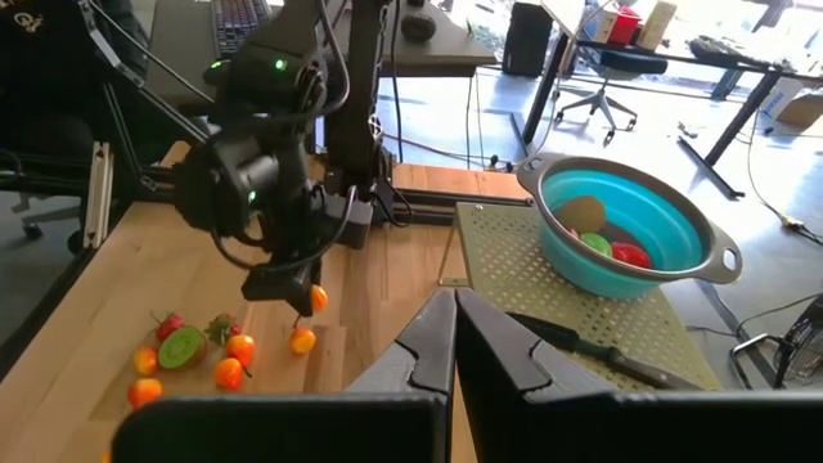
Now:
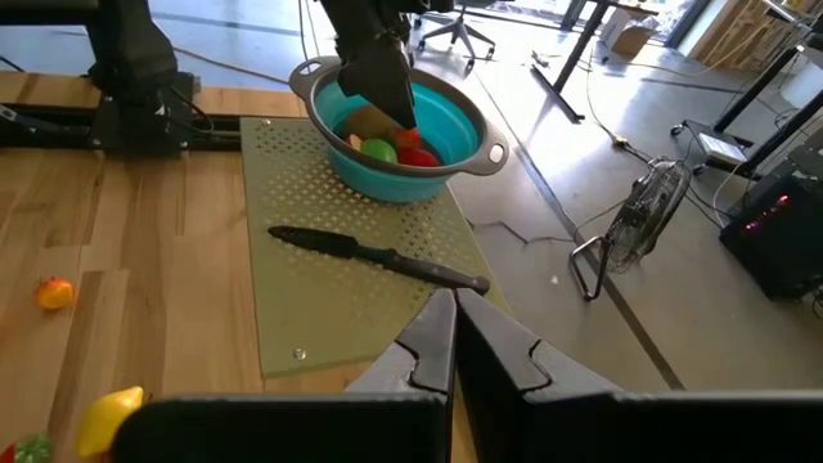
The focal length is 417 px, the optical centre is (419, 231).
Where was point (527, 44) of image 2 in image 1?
[673, 115]
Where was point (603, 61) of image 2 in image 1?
[766, 132]
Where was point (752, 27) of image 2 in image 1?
out of view
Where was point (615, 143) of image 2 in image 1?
[785, 225]
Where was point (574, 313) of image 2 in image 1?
hidden
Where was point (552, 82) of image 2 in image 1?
[703, 155]
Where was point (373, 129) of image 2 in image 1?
[585, 222]
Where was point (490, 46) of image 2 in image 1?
[632, 118]
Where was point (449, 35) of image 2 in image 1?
[588, 106]
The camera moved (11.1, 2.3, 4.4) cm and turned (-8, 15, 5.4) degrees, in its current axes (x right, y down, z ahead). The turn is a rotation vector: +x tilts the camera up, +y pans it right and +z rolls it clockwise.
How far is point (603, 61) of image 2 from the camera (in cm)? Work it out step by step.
Match in image 1: (766, 132)
Lens distortion: small
With the camera's turn undone = (766, 132) rotated by (8, -15, -5.4) degrees = (610, 64)
Parallax in x = 610 - 603 = 7 px, too small to triangulate
Depth by eye ≈ 404.1 cm
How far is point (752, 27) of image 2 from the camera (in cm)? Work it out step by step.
Match in image 1: out of view, so can't triangulate
Depth by eye ≈ 436.3 cm
